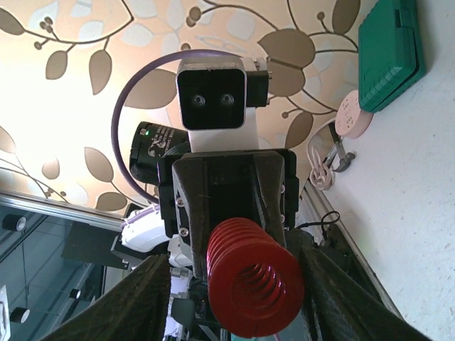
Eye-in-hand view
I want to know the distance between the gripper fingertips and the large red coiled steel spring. It measures 1.3 centimetres.
